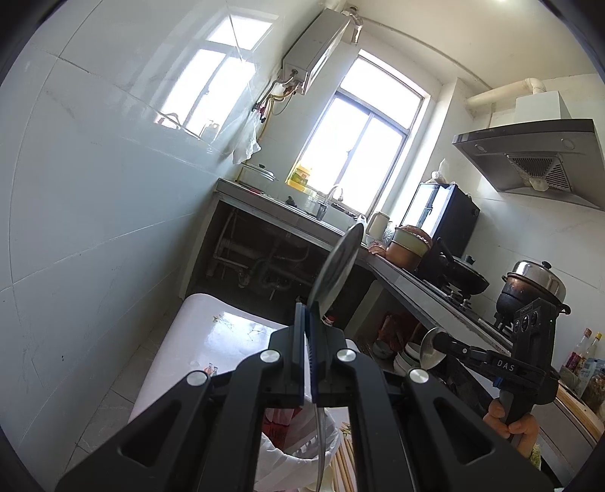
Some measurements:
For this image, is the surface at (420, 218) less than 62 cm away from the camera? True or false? False
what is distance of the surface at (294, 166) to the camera Roughly 167.2 cm
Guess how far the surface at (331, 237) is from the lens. Roughly 126.2 cm
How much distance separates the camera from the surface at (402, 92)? Roughly 167.3 cm
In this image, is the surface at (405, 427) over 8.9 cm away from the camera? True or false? False
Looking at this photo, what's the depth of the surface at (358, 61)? Roughly 155.1 cm
